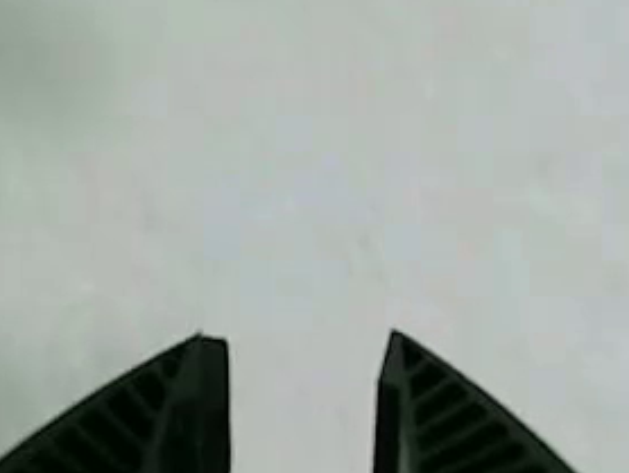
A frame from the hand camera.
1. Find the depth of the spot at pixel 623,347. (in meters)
~0.20 m
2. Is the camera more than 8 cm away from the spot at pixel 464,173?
yes
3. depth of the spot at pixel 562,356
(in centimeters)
~20 cm
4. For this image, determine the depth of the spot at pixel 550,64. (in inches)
~7 in
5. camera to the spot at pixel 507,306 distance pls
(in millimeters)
~193 mm
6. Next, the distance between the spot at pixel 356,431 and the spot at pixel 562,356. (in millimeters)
~42 mm
